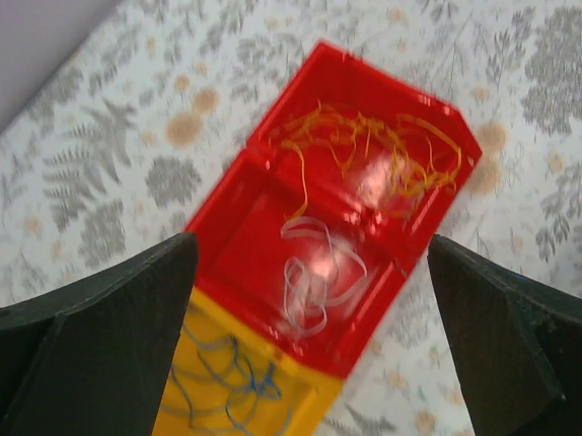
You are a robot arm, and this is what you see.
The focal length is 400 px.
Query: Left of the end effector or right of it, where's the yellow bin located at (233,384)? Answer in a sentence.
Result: To reach the yellow bin located at (233,384), the hand has to go left.
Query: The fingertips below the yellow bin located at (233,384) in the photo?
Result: No.
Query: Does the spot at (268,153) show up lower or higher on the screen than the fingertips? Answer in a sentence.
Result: The spot at (268,153) is higher in the photo.
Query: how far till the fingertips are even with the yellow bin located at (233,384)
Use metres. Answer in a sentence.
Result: Ignoring sideways offset, the yellow bin located at (233,384) is ahead of the fingertips along the tool axis by 0.018 metres.
